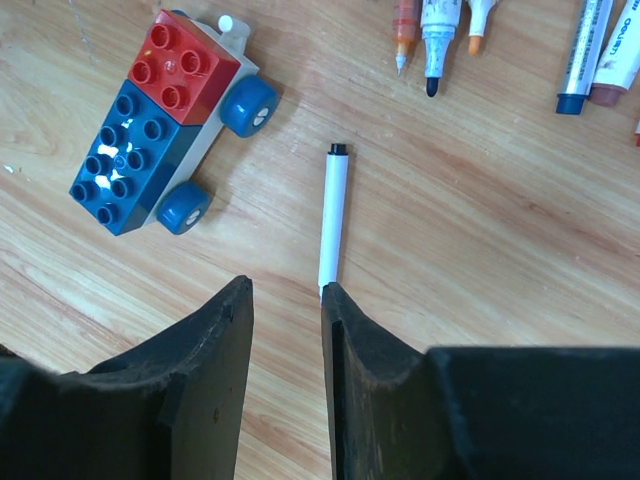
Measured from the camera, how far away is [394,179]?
20.1 centimetres

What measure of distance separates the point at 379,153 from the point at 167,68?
3.85 inches

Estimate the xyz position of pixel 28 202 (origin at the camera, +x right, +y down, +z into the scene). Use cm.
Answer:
(-18.7, -2.4, 26.6)

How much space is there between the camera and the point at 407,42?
179mm

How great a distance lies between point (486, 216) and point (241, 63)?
0.126m

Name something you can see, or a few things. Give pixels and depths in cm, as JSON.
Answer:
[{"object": "white pen barrel", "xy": [334, 214], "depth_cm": 20.5}, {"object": "block car", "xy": [168, 120], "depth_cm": 17.2}]

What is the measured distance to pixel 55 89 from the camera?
0.238 metres

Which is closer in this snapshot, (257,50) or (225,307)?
(225,307)

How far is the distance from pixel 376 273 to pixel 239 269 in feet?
0.248

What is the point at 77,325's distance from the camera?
0.282 meters

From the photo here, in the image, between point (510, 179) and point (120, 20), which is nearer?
point (510, 179)

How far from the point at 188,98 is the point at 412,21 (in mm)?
96

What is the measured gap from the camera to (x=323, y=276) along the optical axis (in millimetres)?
216

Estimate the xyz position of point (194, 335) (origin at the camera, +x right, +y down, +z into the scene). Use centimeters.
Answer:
(-2.7, 2.1, 9.2)

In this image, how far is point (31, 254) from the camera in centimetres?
27.7

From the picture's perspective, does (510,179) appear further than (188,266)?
No

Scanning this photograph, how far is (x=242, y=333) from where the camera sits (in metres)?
0.130

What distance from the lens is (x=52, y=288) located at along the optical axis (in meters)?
0.280
